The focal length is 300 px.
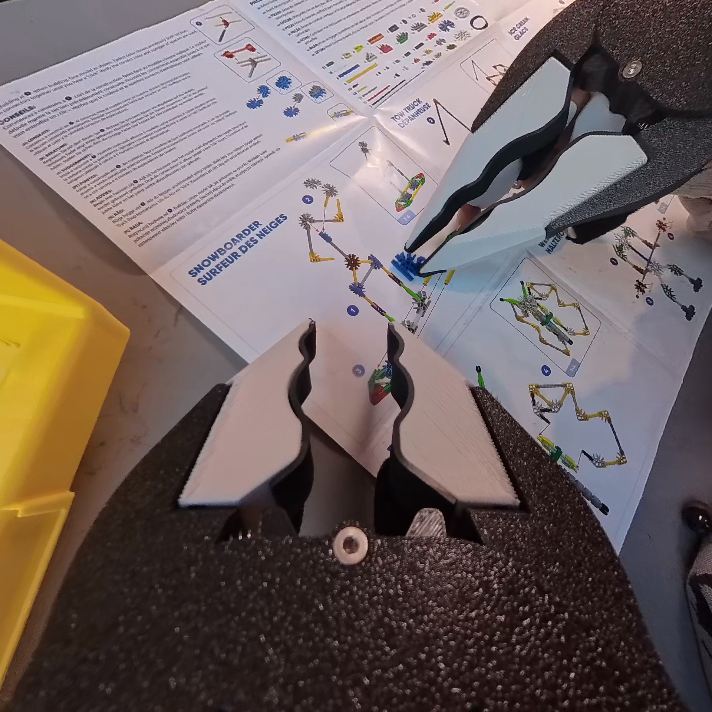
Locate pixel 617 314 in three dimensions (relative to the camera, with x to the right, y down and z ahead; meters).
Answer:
(0.187, -0.030, 0.214)

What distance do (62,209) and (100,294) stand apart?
5.4 cm

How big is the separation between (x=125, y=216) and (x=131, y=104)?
0.081 metres

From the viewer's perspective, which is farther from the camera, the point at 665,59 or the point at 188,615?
the point at 665,59

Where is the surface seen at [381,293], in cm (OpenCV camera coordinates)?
(1.5, -3.8, 18.1)

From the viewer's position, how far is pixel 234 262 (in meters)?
0.169

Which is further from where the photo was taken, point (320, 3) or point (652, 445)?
point (320, 3)

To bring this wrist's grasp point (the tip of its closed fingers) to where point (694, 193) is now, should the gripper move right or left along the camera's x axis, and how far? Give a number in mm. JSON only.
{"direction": "right", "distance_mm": 225}

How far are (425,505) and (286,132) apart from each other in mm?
235

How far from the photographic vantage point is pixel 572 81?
0.444 feet

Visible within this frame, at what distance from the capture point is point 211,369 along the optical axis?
0.151 m

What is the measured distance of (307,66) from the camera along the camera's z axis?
0.221 m

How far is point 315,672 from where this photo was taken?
0.129ft

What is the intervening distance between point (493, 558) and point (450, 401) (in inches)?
1.73

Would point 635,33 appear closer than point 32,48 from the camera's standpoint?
Yes

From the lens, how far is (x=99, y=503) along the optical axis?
12.7 centimetres

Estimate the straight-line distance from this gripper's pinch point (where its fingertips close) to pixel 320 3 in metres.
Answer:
0.287

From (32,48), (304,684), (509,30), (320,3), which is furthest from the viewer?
(509,30)

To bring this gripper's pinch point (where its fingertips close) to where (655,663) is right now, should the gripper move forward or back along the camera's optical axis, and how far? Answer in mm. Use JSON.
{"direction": "back", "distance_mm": 110}

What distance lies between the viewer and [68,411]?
9.9cm

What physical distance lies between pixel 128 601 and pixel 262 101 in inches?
10.44

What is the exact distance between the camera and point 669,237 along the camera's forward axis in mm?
247

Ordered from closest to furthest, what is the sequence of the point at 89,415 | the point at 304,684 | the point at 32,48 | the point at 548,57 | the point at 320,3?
the point at 304,684, the point at 89,415, the point at 548,57, the point at 32,48, the point at 320,3

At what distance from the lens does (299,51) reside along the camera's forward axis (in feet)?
0.733

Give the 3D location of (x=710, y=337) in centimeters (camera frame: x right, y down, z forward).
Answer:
(26.7, -1.4, 22.5)

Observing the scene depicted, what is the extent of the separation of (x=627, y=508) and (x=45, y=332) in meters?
0.285

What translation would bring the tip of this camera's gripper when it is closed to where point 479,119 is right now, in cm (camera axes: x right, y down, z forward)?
(6.3, -10.7, 0.1)
